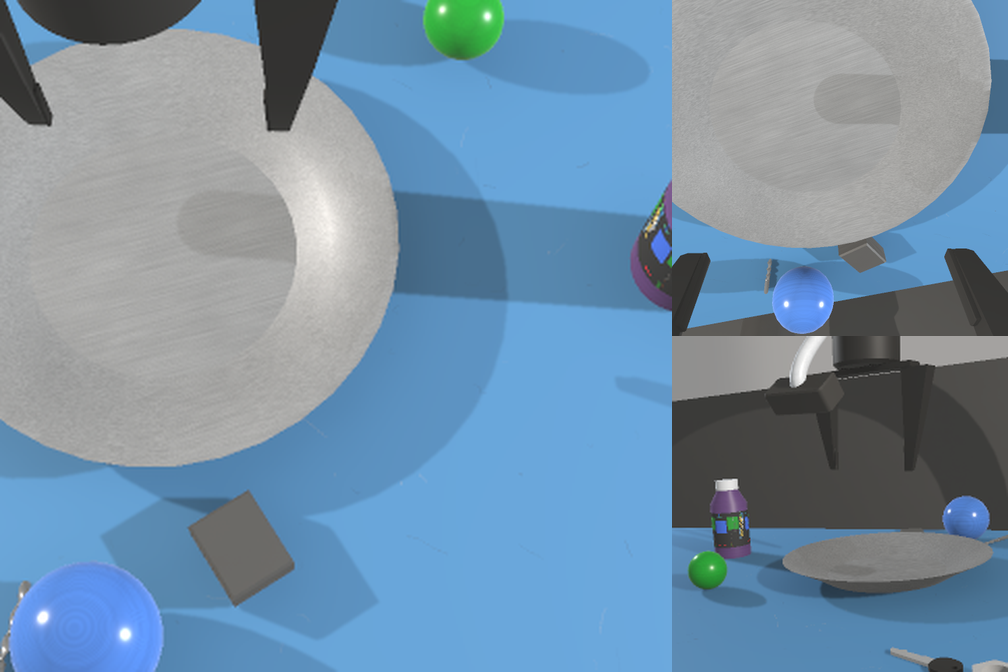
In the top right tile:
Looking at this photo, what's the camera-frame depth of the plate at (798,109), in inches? About 7.3 in from the camera.
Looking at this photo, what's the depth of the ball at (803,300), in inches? About 10.1 in from the camera.
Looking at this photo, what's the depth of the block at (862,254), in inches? About 10.5 in from the camera.
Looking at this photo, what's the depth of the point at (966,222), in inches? About 10.9 in from the camera.
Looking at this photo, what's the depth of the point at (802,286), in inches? About 10.3 in from the camera.
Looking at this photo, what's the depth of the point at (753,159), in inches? About 8.1 in from the camera.
